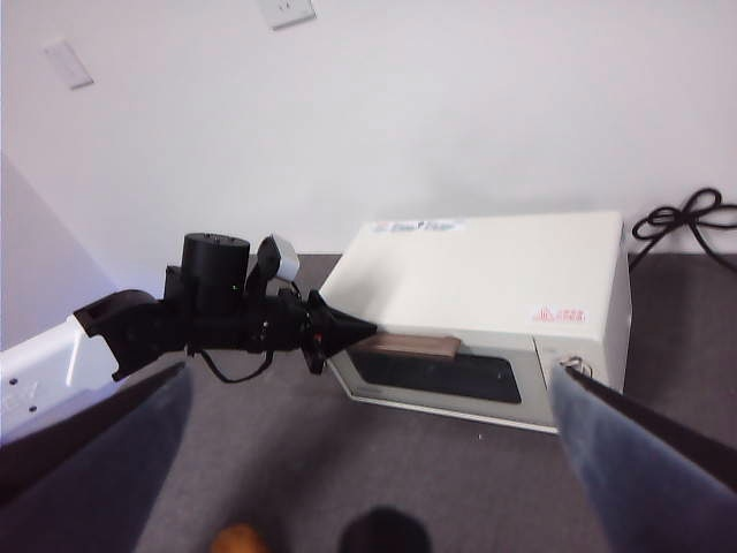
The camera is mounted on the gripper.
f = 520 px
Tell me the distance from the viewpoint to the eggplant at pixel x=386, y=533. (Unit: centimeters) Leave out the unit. 62.1
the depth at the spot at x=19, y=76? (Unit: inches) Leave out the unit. 45.5
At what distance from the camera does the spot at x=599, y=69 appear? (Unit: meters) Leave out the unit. 0.689
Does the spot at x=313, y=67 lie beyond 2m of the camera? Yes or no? no
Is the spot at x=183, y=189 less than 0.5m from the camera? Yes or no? no
